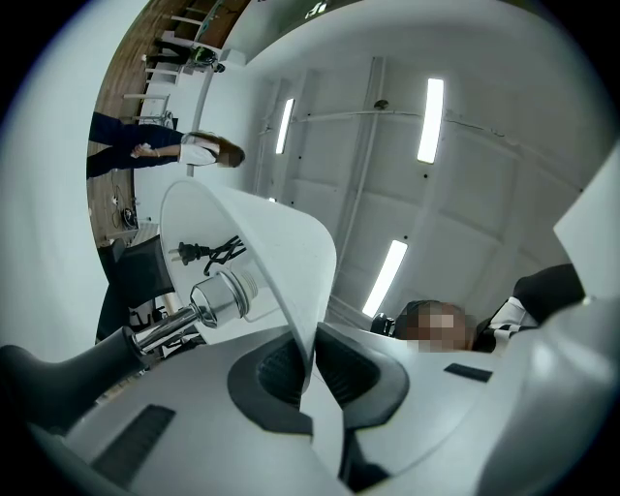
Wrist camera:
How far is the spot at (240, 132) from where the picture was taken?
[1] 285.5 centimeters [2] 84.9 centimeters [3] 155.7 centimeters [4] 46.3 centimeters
1
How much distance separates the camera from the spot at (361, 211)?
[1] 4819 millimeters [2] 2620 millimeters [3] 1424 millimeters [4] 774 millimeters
2
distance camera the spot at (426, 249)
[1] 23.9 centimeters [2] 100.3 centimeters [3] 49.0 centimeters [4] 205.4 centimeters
4
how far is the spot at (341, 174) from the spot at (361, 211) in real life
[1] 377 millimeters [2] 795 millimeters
2
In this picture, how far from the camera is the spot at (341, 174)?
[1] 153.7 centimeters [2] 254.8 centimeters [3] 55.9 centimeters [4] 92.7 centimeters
2
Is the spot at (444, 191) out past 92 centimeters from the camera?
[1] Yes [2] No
1
